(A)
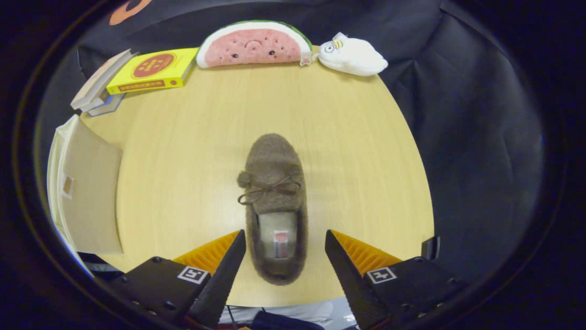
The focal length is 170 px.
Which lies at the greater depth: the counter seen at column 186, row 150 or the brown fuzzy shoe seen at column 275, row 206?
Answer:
the counter
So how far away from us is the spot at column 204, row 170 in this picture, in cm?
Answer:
around 26.7 cm
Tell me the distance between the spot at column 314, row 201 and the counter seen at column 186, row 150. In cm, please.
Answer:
around 25.3 cm
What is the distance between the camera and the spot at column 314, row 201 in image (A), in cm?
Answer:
around 27.9 cm
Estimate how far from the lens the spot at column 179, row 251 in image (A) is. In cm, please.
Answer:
around 19.8 cm
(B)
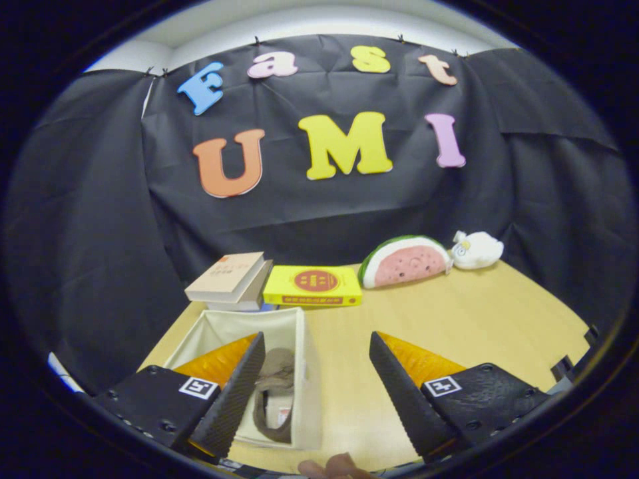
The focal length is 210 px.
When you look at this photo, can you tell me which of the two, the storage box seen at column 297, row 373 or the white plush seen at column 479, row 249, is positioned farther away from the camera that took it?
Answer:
the white plush
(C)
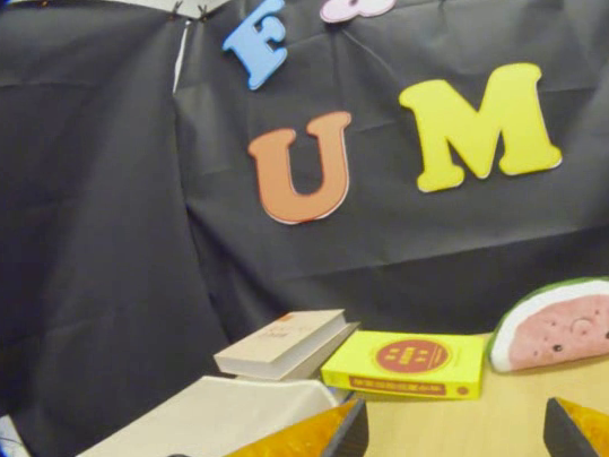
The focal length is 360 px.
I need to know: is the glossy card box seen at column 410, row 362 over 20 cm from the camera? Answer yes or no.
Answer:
yes
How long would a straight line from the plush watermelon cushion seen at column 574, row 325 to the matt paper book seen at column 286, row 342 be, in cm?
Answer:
around 50.9 cm
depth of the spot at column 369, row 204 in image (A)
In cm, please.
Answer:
around 29.3 cm
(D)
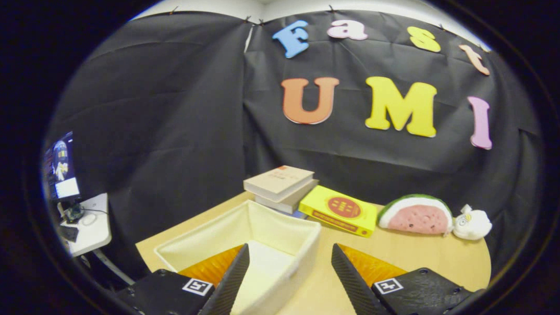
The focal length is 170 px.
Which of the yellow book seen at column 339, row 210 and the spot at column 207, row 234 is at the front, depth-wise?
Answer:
the spot at column 207, row 234
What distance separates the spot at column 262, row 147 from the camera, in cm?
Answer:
around 108.1 cm
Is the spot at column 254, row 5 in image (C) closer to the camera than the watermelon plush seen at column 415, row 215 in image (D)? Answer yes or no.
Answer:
no
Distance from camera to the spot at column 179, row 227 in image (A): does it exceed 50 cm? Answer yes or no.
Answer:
no
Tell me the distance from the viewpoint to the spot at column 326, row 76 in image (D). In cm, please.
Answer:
around 82.9 cm
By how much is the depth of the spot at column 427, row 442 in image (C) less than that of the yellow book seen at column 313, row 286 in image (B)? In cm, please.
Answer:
19.8 cm
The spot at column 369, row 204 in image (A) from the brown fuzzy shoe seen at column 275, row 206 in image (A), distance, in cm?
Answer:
around 19.0 cm
